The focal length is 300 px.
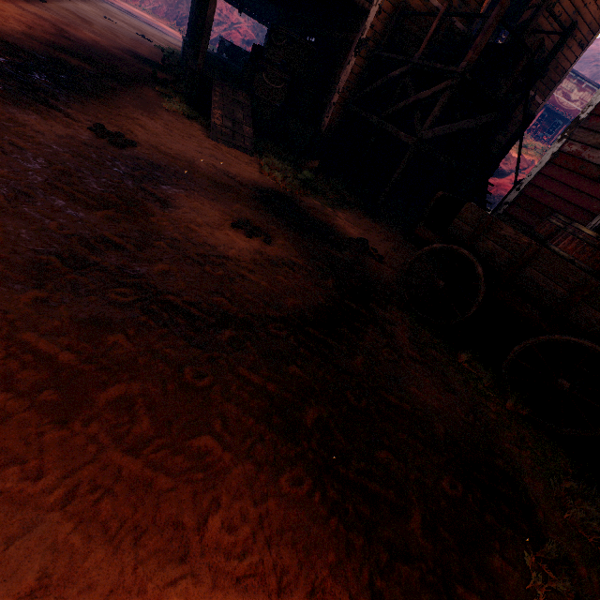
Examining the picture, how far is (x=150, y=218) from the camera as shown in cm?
352

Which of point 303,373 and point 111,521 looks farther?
point 303,373

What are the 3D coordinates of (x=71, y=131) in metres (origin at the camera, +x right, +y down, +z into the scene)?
(-3.30, -2.43, 4.33)

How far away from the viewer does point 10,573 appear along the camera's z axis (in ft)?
3.91

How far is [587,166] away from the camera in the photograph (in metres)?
5.21

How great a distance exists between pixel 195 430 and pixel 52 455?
71cm

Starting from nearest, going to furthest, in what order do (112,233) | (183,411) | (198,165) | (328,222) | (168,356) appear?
(183,411) → (168,356) → (112,233) → (198,165) → (328,222)

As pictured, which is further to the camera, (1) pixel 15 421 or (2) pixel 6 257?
(2) pixel 6 257

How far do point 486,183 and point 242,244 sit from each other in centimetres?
779

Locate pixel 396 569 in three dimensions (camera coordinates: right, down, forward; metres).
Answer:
(0.58, 1.62, 1.80)

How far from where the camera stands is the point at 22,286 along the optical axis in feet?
7.13

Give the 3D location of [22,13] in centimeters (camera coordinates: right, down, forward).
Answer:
(-803, -830, 870)

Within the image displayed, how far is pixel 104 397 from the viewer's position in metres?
1.83

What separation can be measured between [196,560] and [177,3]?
5769 centimetres

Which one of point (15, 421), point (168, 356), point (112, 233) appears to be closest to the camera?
point (15, 421)

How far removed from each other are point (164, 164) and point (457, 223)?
4.60 meters

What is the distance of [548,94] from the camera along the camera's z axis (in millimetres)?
11172

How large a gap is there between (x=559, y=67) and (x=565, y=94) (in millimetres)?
33759

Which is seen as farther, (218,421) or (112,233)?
(112,233)

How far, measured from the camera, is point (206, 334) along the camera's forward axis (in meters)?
2.57

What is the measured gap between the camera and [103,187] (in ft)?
11.9

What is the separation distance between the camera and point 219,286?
312 centimetres

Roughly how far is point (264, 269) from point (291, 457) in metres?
2.25
